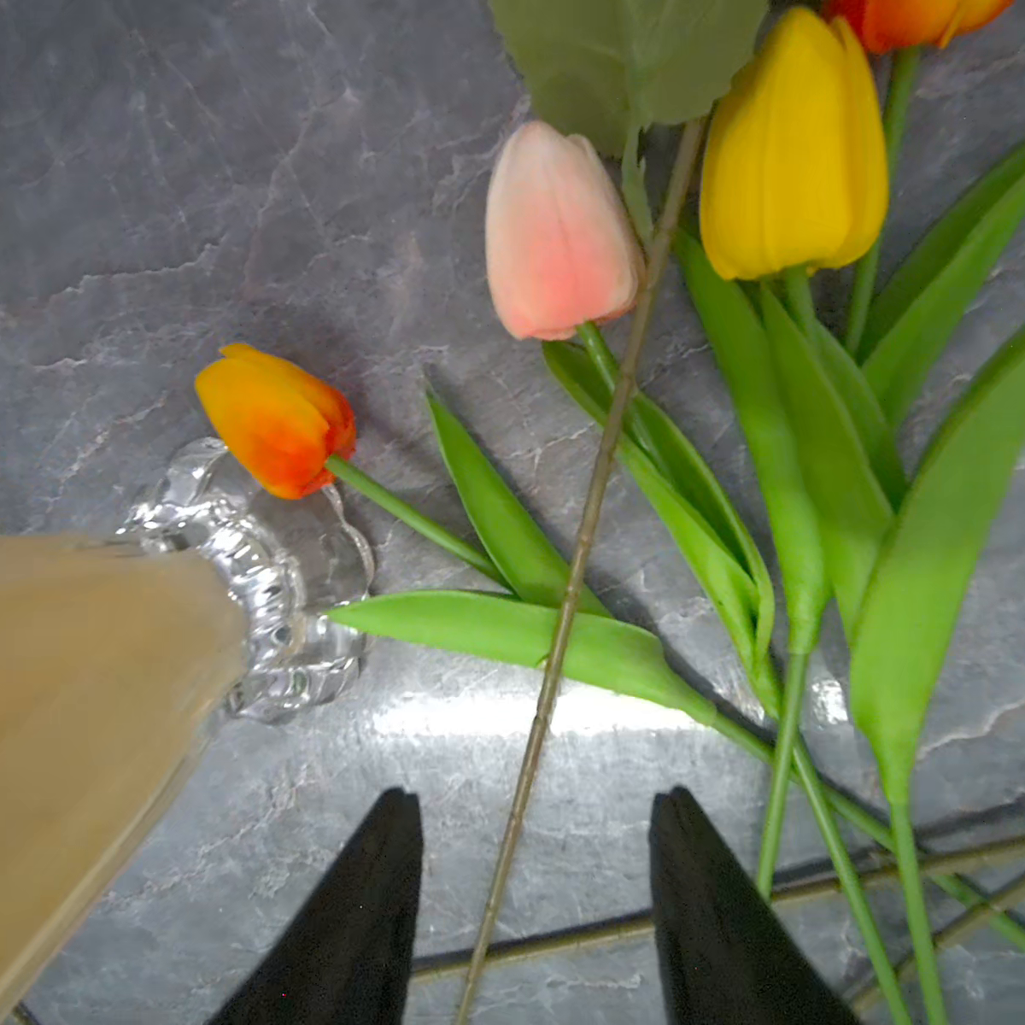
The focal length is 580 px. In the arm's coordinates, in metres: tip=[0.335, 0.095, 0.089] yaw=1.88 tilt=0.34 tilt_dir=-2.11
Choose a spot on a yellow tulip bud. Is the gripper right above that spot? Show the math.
Yellow tulip bud: at (794, 149)
Spot straight below the gripper: (588, 646)
Offset right in the picture ≈ 0.038 m
Offset up in the picture ≈ 0.106 m
Picture right, in the arm's axes = (cos(yaw), sin(yaw)) = (cos(1.88), sin(1.88)) = (-0.304, 0.953)
Picture up, in the arm's axes = (-sin(yaw), cos(yaw)) = (-0.953, -0.304)
Move = offset right × picture right + offset up × picture up = 0.038 × (-0.304, 0.953) + 0.106 × (-0.953, -0.304) = (-0.113, 0.004) m
New position = tip + move = (0.335, 0.095) + (-0.113, 0.004) = (0.222, 0.099) m
Distance to move = √((-0.113)² + 0.004²) = 0.113 m
Lined up (within 0.02 m)? 0.113 ≥ 0.02, so no
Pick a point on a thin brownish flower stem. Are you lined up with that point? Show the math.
Thin brownish flower stem: at (581, 568)
Spot straight below the gripper: (588, 646)
Offset right in the picture ≈ -0.002 m
Offset up in the picture ≈ 0.023 m
Picture right, in the arm's axes = (cos(yaw), sin(yaw)) = (cos(1.88), sin(1.88)) = (-0.304, 0.953)
Picture up, in the arm's axes = (-sin(yaw), cos(yaw)) = (-0.953, -0.304)
Move = offset right × picture right + offset up × picture up = -0.002 × (-0.304, 0.953) + 0.023 × (-0.953, -0.304) = (-0.021, -0.009) m
New position = tip + move = (0.335, 0.095) + (-0.021, -0.009) = (0.314, 0.086) m
Distance to move = √((-0.021)² + (-0.009)²) = 0.023 m
Lined up (within 0.02 m)? 0.023 ≥ 0.02, so no
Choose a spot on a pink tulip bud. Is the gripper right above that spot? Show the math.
Pink tulip bud: at (555, 239)
Spot straight below the gripper: (588, 646)
Offset right in the picture ≈ -0.008 m
Offset up in the picture ≈ 0.095 m
Picture right, in the arm's axes = (cos(yaw), sin(yaw)) = (cos(1.88), sin(1.88)) = (-0.304, 0.953)
Picture up, in the arm's axes = (-sin(yaw), cos(yaw)) = (-0.953, -0.304)
Move = offset right × picture right + offset up × picture up = -0.008 × (-0.304, 0.953) + 0.095 × (-0.953, -0.304) = (-0.088, -0.037) m
New position = tip + move = (0.335, 0.095) + (-0.088, -0.037) = (0.247, 0.058) m
Distance to move = √((-0.088)² + (-0.037)²) = 0.095 m
Lined up (within 0.02 m)? 0.095 ≥ 0.02, so no
